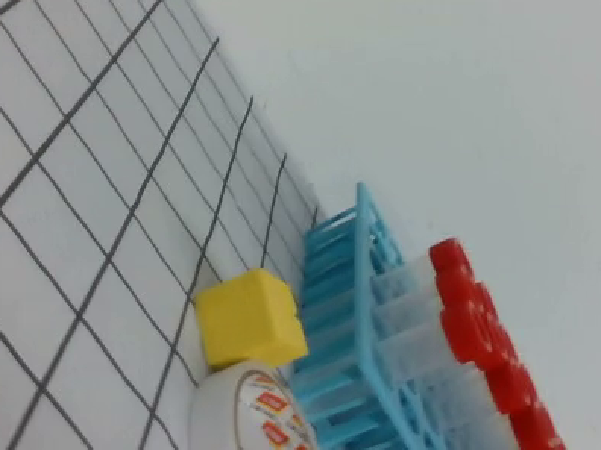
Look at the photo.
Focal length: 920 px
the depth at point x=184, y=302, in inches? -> 16.6 inches
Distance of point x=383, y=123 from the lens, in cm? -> 68.2 centimetres
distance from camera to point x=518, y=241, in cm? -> 72.2 centimetres
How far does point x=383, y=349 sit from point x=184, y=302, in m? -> 0.117 metres
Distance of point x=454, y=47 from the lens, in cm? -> 64.9 centimetres
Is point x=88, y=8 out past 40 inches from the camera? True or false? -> False
